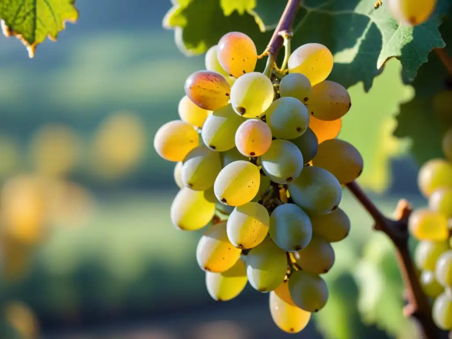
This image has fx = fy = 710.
the grape near (x=266, y=266) ↔ the grape cluster near (x=262, y=174) distance: 37 millimetres
point-to-point distance the yellow grape near (x=216, y=250)–the spot at pixel (x=306, y=178): 47 millimetres
depth reading for the grape cluster near (x=262, y=174): 283 millimetres
d(the spot at pixel (x=334, y=127), the spot at pixel (x=207, y=34)): 88 millimetres
the grape near (x=266, y=266) depth from viewpoint: 272 millimetres
the yellow grape near (x=216, y=250) z-depth: 282 millimetres
the spot at pixel (x=304, y=276) depth value: 286 millimetres
